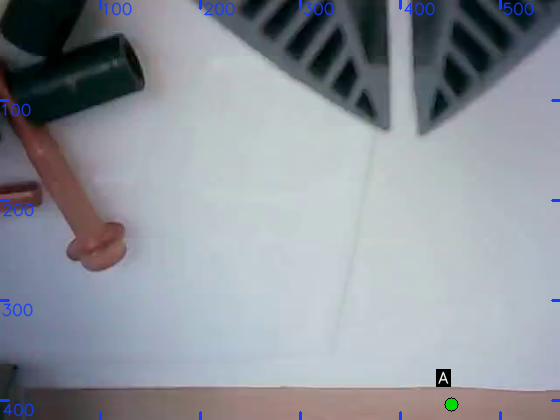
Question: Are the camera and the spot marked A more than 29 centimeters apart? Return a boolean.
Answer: False

